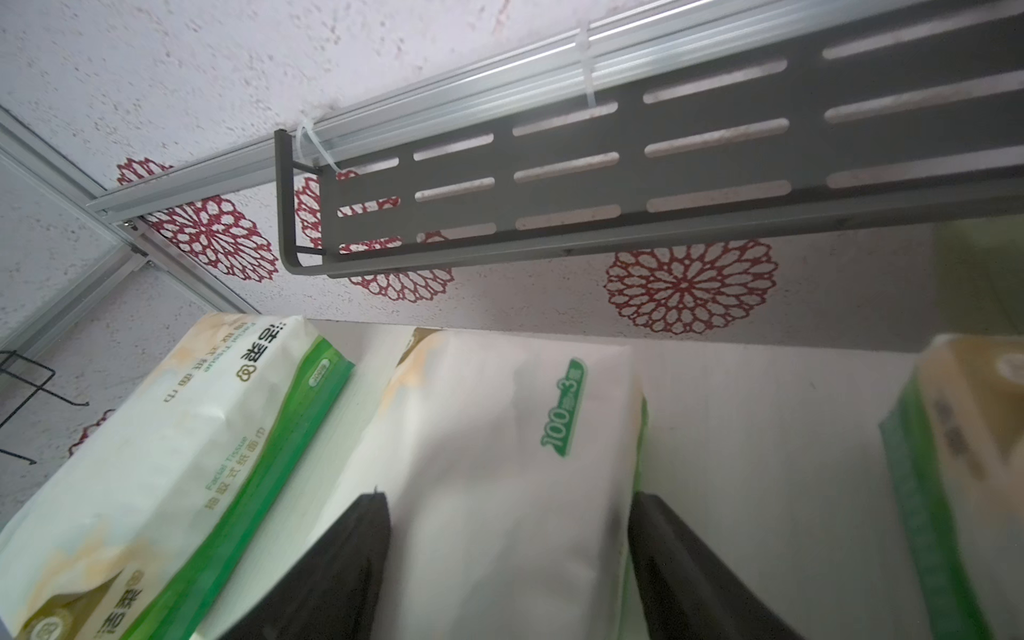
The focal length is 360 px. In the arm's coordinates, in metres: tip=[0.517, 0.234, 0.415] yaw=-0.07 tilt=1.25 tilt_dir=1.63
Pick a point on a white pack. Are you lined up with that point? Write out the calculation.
White pack: pixel (166, 471)
Where the gripper would land, going straight down: (557, 559)
Offset right in the picture ≈ -0.146 m
Offset up in the picture ≈ 0.027 m
Picture right, in the arm's axes = (cos(yaw), sin(yaw)) = (cos(-0.07), sin(-0.07)) = (0.998, -0.070)
Picture up, in the arm's axes = (-sin(yaw), cos(yaw)) = (0.070, 0.998)
Move = offset right * picture right + offset up * picture up = -0.146 * (0.998, -0.070) + 0.027 * (0.070, 0.998) = (-0.144, 0.037) m
Target = tip + move = (0.517, 0.234) + (-0.144, 0.037) = (0.373, 0.271) m
Distance to move = sqrt((-0.144)^2 + 0.037^2) = 0.149 m
Lined up (within 0.02 m)? 0.149 >= 0.02, so no
